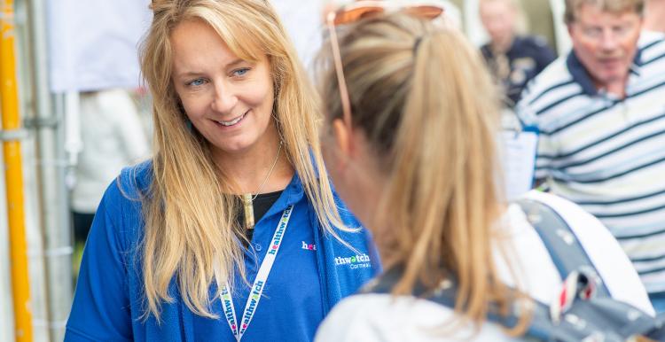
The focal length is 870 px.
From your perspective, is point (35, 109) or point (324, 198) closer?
point (324, 198)

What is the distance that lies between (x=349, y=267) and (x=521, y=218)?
0.86 m

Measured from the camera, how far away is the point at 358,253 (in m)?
2.24

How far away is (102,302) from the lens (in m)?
2.20

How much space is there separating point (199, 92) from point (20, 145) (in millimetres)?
1121

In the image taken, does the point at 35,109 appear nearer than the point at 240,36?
No

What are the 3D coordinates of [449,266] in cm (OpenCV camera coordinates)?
(18, 14, 131)

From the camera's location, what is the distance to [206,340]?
6.99 ft

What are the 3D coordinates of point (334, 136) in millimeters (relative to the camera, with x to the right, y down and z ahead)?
(4, -58, 1438)

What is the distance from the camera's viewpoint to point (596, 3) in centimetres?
376

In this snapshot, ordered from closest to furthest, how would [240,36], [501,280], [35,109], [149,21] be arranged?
[501,280] < [240,36] < [149,21] < [35,109]

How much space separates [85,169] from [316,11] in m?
2.38

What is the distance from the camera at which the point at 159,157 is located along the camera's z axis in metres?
2.33

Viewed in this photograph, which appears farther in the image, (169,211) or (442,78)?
(169,211)

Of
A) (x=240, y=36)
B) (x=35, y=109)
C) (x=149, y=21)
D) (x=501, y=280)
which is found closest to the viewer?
(x=501, y=280)

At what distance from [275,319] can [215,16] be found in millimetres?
756

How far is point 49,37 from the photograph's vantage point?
3.20 m

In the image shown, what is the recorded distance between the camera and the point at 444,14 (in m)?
1.52

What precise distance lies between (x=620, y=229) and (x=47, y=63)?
2.38 metres

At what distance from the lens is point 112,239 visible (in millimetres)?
2203

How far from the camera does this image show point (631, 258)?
142 inches

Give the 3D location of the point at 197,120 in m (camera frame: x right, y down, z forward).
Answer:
(-0.35, -0.13, 2.22)

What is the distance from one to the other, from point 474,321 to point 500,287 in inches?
2.7
